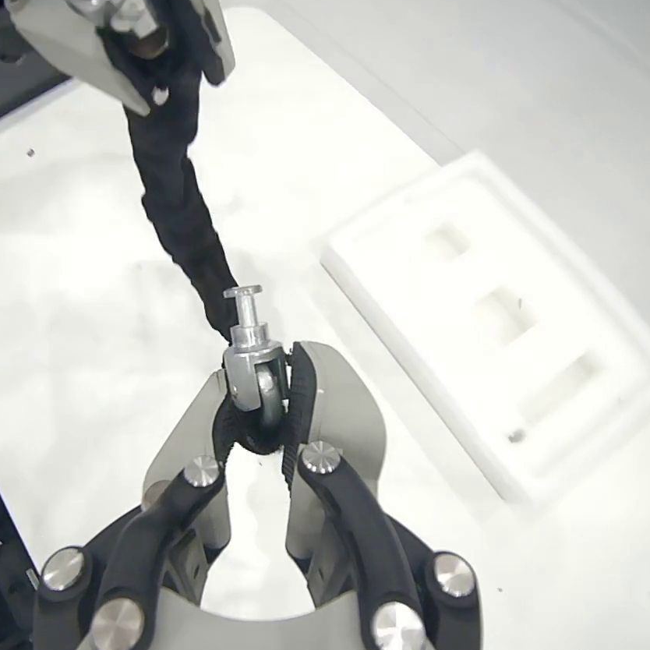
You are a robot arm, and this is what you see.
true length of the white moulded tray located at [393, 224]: 32.1 cm
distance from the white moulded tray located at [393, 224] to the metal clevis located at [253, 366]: 33.9 cm
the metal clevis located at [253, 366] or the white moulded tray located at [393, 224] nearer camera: the metal clevis
